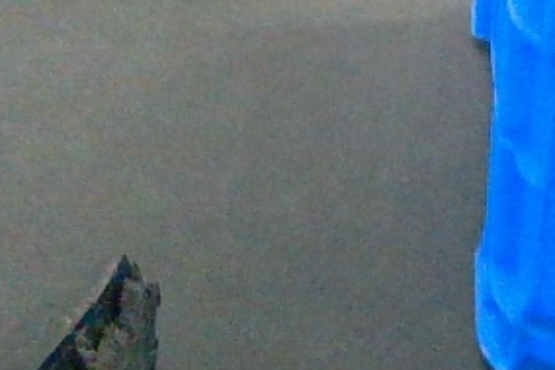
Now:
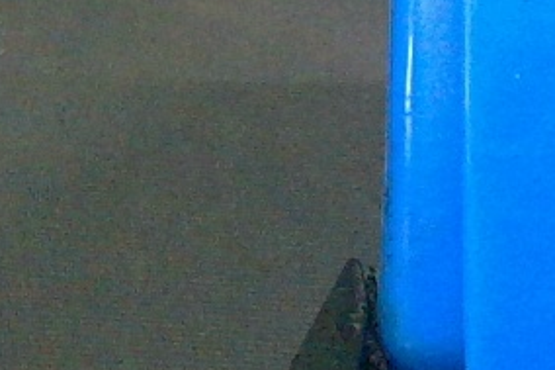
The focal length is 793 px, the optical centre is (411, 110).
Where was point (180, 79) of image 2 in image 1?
[266, 28]
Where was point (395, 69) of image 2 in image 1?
moved
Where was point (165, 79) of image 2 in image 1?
[254, 28]
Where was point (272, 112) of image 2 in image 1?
[340, 42]
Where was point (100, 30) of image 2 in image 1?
[200, 7]
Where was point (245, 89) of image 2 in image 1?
[317, 32]
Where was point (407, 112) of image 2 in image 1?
moved
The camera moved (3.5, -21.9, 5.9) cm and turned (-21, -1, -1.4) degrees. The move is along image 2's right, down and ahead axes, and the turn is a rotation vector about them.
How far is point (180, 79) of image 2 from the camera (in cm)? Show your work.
In image 1: (266, 28)
Lens distortion: small
Corrected for the turn = (266, 28) rotated by (21, 1, 1.4) degrees = (271, -296)
Shift in y = -296 - 79 = -375 px
Pixels from centre = -296 - 110 = -406 px
Depth = (focal length * move down - pixels from centre * move ahead) / shift = (793 * (-21.9) - (-406) * 5.9) / (-375) = (-17366.7 - (-2395.4)) / (-375) = -14971.3 / (-375) = 39.9 cm
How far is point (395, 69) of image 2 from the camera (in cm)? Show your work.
In image 1: it moved, so can't triangulate
Depth by eye: about 7.9 cm
